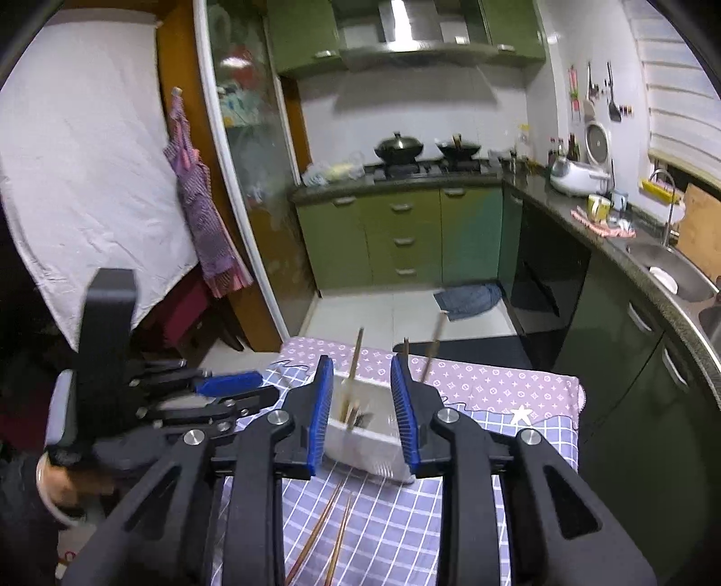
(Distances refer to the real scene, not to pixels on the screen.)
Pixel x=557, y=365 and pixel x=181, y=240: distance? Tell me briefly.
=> Looks like 177.9 cm.
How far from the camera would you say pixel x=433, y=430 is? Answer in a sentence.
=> It's 7.8 cm away.
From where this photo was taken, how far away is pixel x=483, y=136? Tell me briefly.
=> Approximately 168.3 cm.
